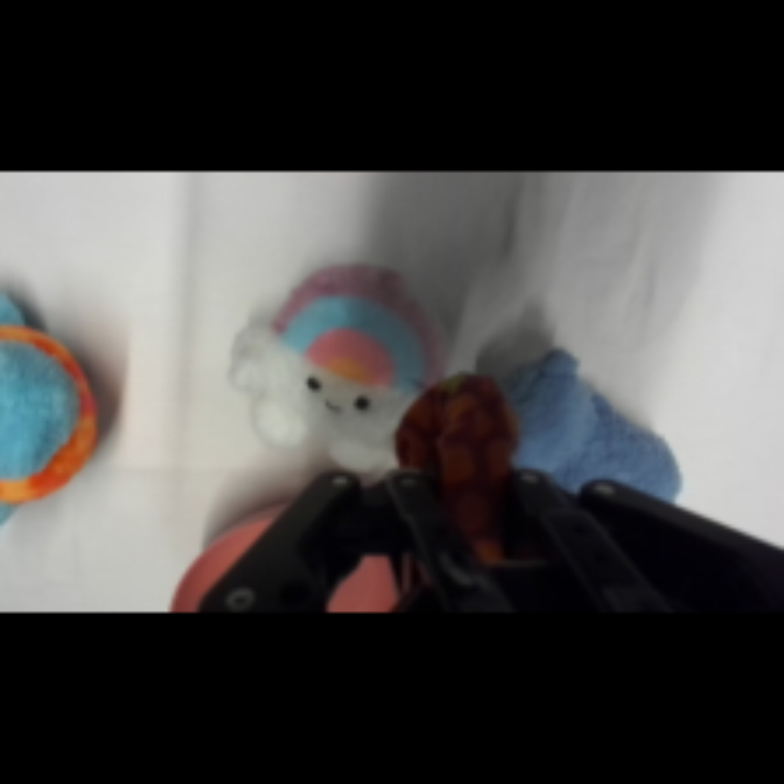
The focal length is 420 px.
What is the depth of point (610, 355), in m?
0.302
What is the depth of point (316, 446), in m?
0.314
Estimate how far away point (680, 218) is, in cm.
28.1
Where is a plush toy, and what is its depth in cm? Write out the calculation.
Position in the image: (348, 355)
Edge pixels: (292, 446), (387, 270)
Apparent size = √((387 - 292)² + (446 - 270)²) = 200 px
Actual size ≈ 12.2 cm
Depth = focal length × actual size / apparent size = 420 × 12.2 / 200 = 25.6 cm
